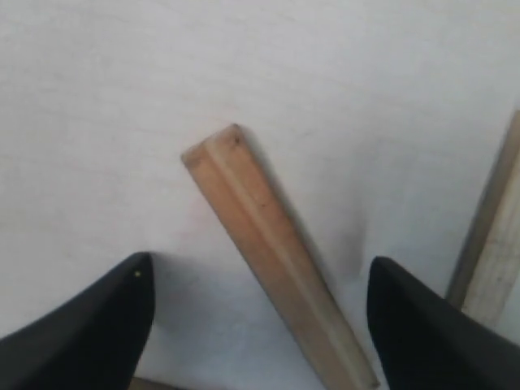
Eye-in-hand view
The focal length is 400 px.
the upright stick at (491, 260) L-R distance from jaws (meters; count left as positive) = -0.08
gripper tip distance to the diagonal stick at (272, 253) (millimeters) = 10
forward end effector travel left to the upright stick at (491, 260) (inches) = 1
